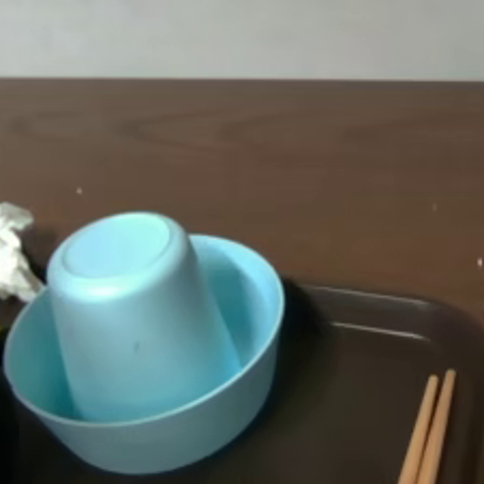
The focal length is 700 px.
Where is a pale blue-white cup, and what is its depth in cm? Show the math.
Location: (146, 350)
Endpoints: (101, 219), (165, 410)
Size in pixels = √((165 - 101)² + (410 - 219)²) = 201 px
True size ≈ 8.2 cm
Depth = focal length × true size / size in pixels = 700 × 8.2 / 201 = 28.6 cm
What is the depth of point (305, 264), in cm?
40.9
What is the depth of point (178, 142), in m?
0.56
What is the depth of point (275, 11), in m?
0.62
